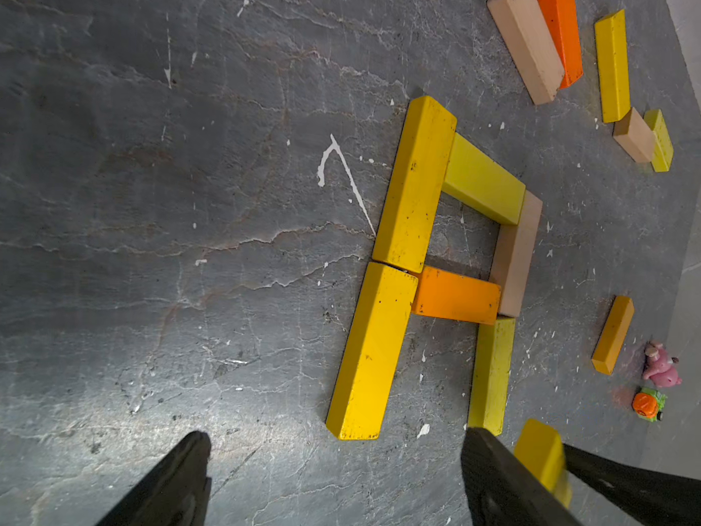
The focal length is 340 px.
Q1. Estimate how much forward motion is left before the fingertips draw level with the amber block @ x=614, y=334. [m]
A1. 0.26

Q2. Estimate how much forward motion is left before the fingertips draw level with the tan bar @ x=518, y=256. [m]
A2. 0.17

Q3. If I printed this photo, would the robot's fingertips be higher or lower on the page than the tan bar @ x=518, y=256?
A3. lower

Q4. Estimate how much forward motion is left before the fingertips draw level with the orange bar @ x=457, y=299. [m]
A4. 0.13

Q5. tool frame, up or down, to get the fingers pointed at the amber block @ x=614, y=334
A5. down

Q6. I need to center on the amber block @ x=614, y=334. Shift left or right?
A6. right

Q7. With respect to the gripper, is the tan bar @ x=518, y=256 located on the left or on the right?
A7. right

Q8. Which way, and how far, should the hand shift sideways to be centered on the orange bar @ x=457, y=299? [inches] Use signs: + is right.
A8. 3

